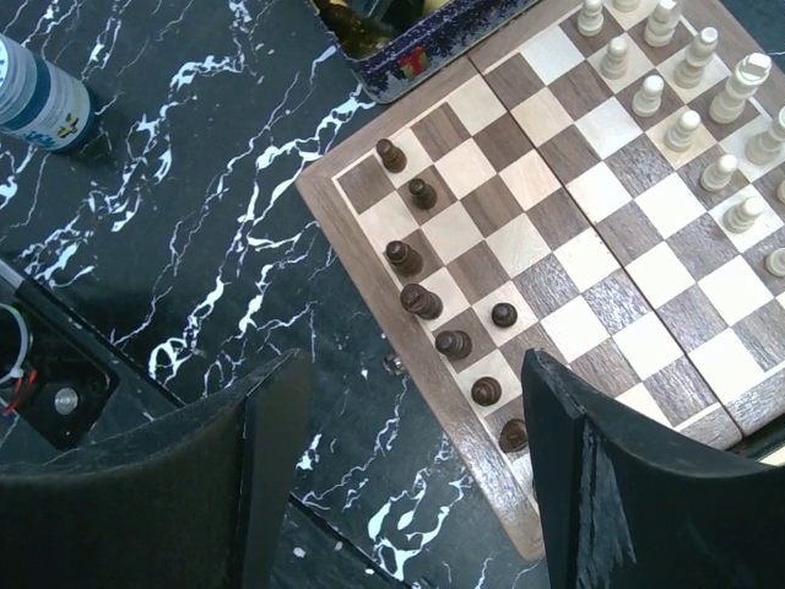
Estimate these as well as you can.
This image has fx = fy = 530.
Prompt: how far forward must the claw go to be level with the board at x=572, y=230
Roughly is fine. Write numbers in words.
Response: Sixteen centimetres.

Prompt: How far the fingers are from the dark pawn at x=406, y=260? Roughly is fine. Write numbers in words.
Response: Seventeen centimetres.

Prompt: Which way should the end effector shift to line up with the board at x=572, y=230, left or right?
Response: Right.

